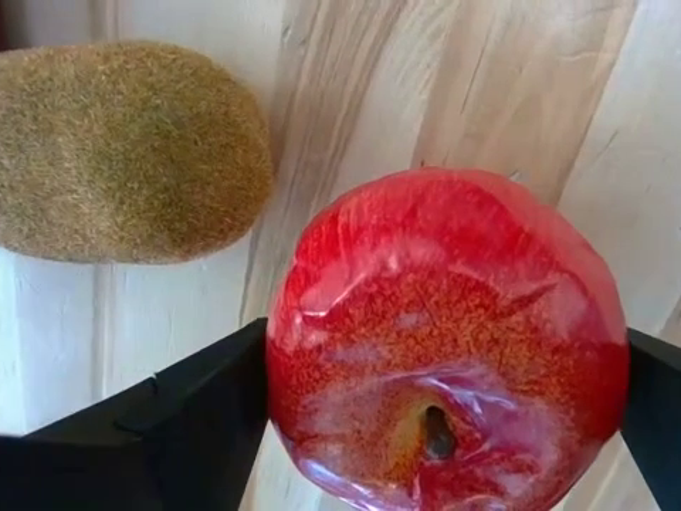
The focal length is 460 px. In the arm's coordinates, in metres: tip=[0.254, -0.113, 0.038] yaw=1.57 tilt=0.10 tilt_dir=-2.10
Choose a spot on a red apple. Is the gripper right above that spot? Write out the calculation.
Red apple: at (443, 327)
Going straight down, the gripper lands at: (439, 339)
Offset right in the picture ≈ 0.001 m
Offset up in the picture ≈ 0.017 m
Picture right, in the arm's axes = (cos(yaw), sin(yaw)) = (cos(1.57), sin(1.57)) = (0.001, 1.000)
Picture up, in the arm's axes = (-sin(yaw), cos(yaw)) = (-1.000, 0.001)
Move = offset right * picture right + offset up * picture up = 0.001 * (0.001, 1.000) + 0.017 * (-1.000, 0.001) = (-0.017, 0.001) m
Goal = tip + move = (0.254, -0.113) + (-0.017, 0.001) = (0.237, -0.112) m
Length of the move = sqrt((-0.017)^2 + 0.001^2) = 0.017 m
Lined up (within 0.02 m)? 0.017 < 0.02, so yes
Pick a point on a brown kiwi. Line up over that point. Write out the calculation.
Brown kiwi: at (102, 148)
Going straight down, the gripper lands at: (439, 339)
Offset right in the picture ≈ -0.068 m
Offset up in the picture ≈ 0.046 m
Picture right, in the arm's axes = (cos(yaw), sin(yaw)) = (cos(1.57), sin(1.57)) = (0.001, 1.000)
Picture up, in the arm's axes = (-sin(yaw), cos(yaw)) = (-1.000, 0.001)
Move = offset right * picture right + offset up * picture up = -0.068 * (0.001, 1.000) + 0.046 * (-1.000, 0.001) = (-0.046, -0.068) m
Goal = tip + move = (0.254, -0.113) + (-0.046, -0.068) = (0.208, -0.181) m
Length of the move = sqrt((-0.046)^2 + (-0.068)^2) = 0.082 m
Lined up already (within 0.02 m)? 0.082 >= 0.02, so no
